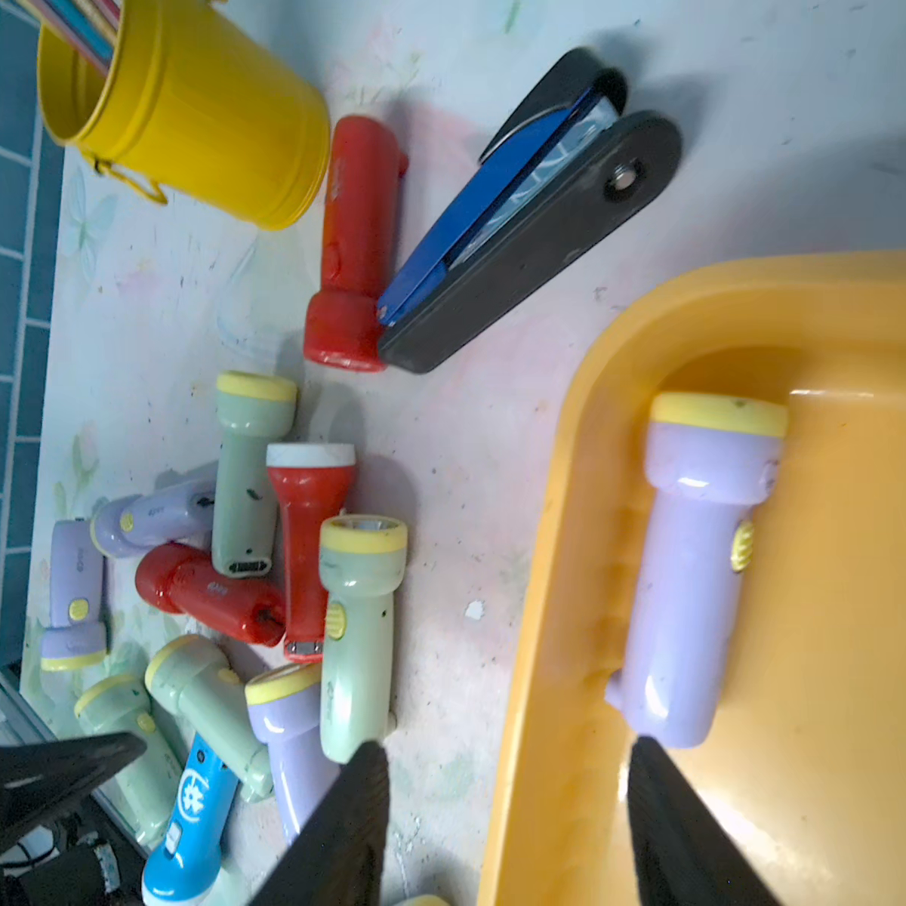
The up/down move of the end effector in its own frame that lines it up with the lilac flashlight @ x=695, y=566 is 2.2 cm down.
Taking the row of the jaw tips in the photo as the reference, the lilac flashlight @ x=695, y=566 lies above it.
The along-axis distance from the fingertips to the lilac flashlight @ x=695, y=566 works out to 8.5 cm.
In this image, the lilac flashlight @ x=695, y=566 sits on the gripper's right.
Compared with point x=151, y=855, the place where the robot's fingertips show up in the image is higher.
